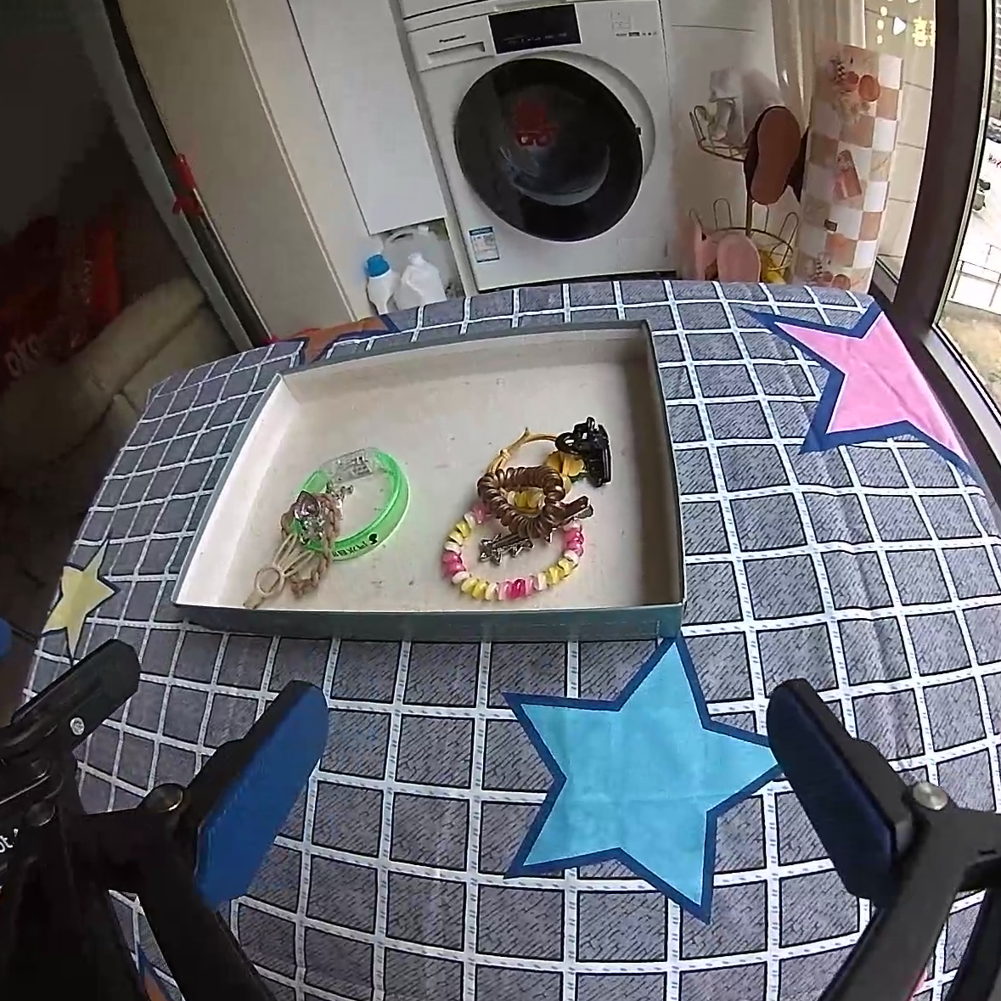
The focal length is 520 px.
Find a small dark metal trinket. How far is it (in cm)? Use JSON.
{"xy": [590, 442], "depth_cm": 28.7}
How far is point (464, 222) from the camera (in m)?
1.239
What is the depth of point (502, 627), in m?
0.238
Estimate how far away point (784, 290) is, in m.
0.383
